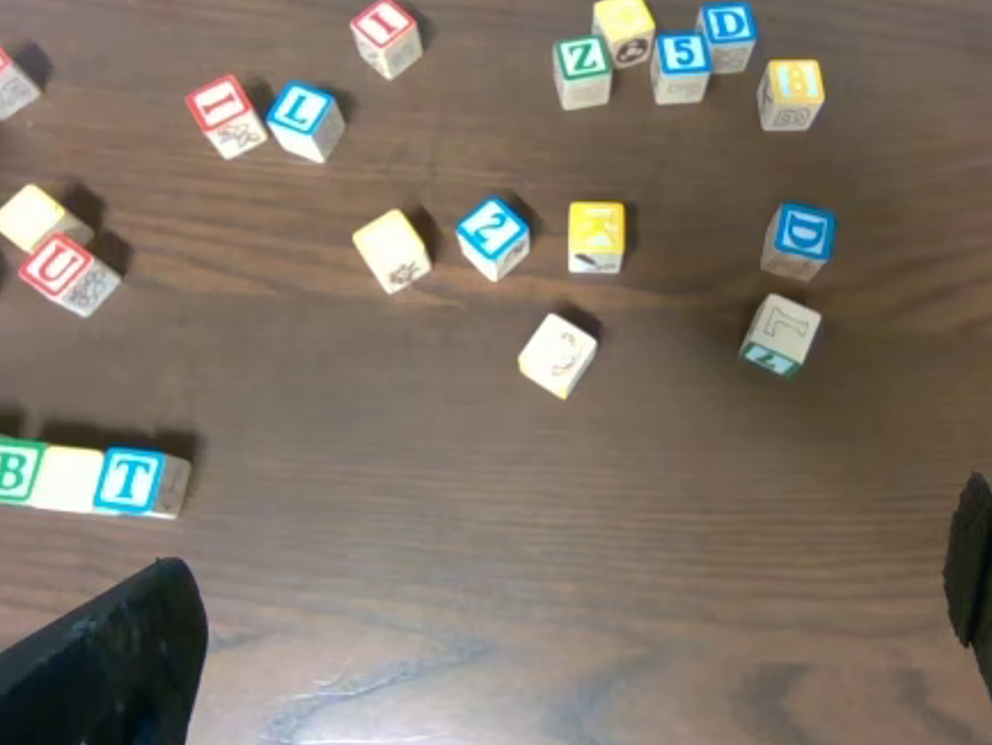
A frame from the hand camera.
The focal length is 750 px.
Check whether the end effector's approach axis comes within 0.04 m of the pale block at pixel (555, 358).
No
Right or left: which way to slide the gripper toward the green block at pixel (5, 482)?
Left
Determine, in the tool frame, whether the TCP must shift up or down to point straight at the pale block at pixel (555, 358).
Down
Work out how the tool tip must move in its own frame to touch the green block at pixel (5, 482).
Left 0.276 m, down 0.147 m, forward 0.227 m
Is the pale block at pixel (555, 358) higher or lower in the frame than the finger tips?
Higher
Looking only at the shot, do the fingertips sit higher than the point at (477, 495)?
No
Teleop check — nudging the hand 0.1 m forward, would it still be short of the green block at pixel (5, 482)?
Yes
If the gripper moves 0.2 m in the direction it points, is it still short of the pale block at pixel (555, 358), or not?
Yes
